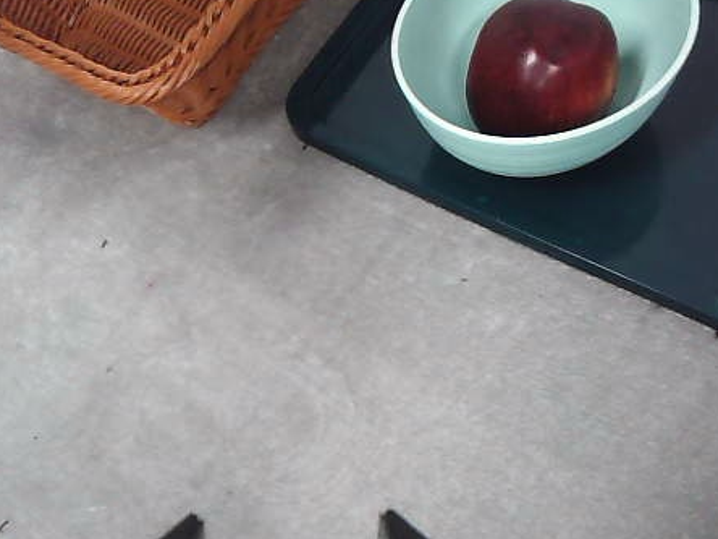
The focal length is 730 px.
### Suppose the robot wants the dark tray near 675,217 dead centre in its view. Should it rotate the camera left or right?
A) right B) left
A

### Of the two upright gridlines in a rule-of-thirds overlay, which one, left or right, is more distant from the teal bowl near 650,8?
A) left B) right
A

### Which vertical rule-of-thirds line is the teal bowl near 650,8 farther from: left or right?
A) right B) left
B

